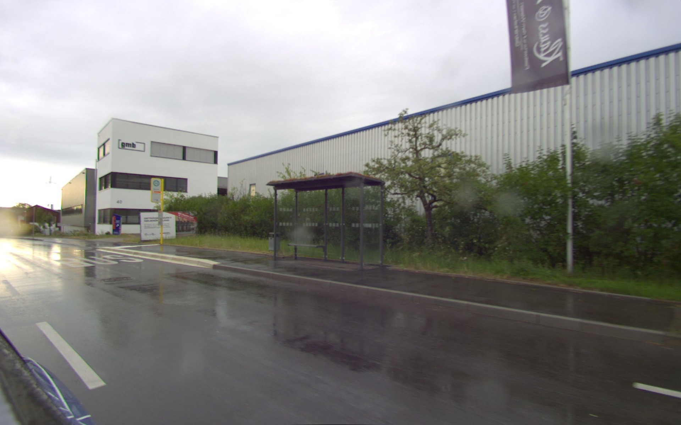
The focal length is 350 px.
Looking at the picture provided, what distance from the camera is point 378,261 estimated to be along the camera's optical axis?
34.9 ft

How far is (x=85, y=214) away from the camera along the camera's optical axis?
46.0 metres

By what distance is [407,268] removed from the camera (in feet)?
31.5

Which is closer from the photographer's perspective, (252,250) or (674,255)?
(674,255)

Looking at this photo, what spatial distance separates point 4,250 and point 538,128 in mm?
85037

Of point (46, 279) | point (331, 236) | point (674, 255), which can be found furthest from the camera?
point (331, 236)

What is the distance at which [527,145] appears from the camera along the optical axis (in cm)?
1210

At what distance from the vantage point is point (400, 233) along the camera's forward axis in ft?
41.1

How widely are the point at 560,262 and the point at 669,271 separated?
1.84 meters

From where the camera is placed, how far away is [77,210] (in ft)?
174

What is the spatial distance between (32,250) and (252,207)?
32.1m

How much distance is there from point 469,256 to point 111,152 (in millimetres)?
38671

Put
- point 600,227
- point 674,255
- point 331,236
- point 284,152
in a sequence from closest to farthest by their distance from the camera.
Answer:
point 674,255
point 600,227
point 331,236
point 284,152

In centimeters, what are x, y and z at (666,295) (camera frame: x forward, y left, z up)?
(561, -526, -130)

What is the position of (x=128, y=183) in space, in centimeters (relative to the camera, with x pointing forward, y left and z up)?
(3805, 2219, 285)

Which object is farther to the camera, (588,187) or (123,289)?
(123,289)

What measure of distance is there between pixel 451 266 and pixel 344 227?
507cm

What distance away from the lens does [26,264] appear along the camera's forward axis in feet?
43.2

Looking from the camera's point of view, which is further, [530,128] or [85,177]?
[85,177]

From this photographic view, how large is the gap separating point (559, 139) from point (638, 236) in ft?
17.7

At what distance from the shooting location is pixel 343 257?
475 inches

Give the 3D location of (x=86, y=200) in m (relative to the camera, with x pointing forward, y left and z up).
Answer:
(46.18, 32.42, 1.33)

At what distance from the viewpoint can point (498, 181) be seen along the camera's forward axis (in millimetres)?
10560
